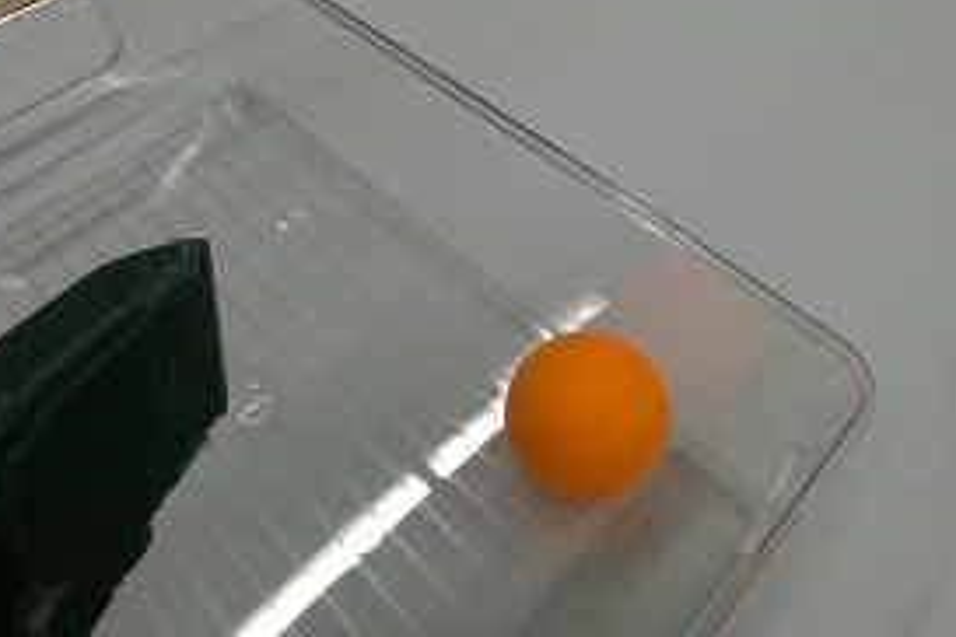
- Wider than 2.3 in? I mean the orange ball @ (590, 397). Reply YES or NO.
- NO.
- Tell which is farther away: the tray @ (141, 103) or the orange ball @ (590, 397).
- The tray.
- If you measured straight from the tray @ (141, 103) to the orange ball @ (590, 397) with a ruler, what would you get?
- Roughly 238 mm.
